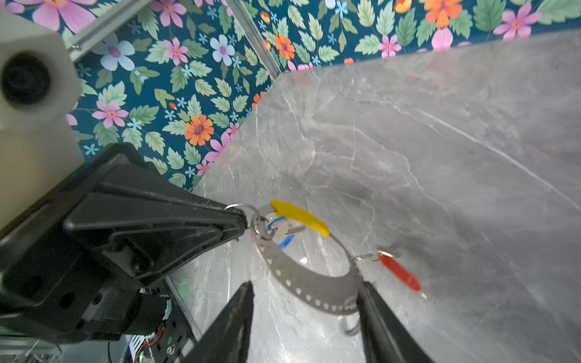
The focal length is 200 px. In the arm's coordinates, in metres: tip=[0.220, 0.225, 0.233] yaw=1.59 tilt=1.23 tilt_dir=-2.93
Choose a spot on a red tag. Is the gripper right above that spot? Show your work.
Red tag: pixel (400, 273)
Spot straight below the gripper: (390, 334)
Error right in the image ≈ 0.030 m
Error up in the image ≈ 0.059 m
Image right, in the arm's axes = (cos(yaw), sin(yaw)) = (cos(1.59), sin(1.59)) = (-0.019, 1.000)
Image up, in the arm's axes = (-sin(yaw), cos(yaw)) = (-1.000, -0.019)
Move = error right × image right + error up × image up = 0.030 × (-0.019, 1.000) + 0.059 × (-1.000, -0.019) = (-0.060, 0.029) m
Target = tip + move = (0.220, 0.225) + (-0.060, 0.029) = (0.160, 0.254) m
Distance to move = √((-0.060)² + 0.029²) = 0.067 m
Lined up (within 0.02 m)? 0.067 ≥ 0.02, so no
